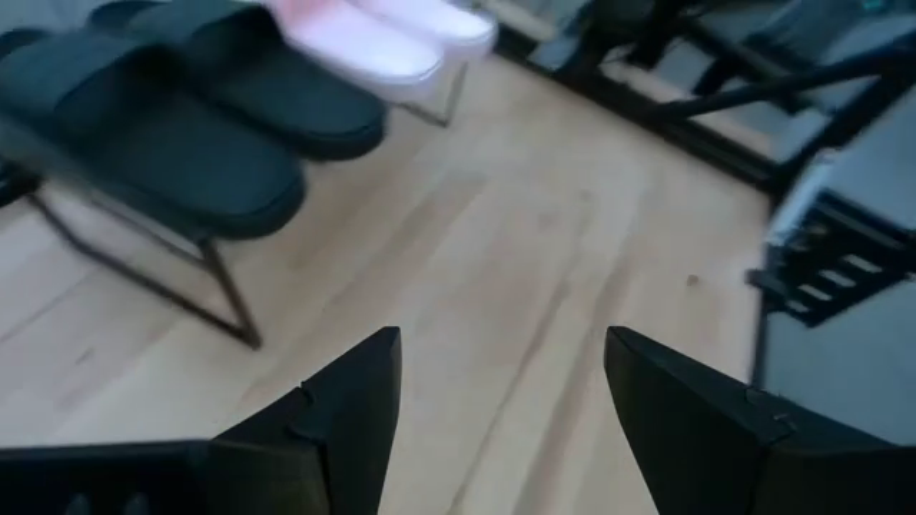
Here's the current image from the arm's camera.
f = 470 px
side offset the black slides seen at column 158, row 122 (centimeters; use signs: + is right): -20.9
the black slides seen at column 158, row 122 vertical misalignment, end effector frame (centimeters; count up as positive): 3.9
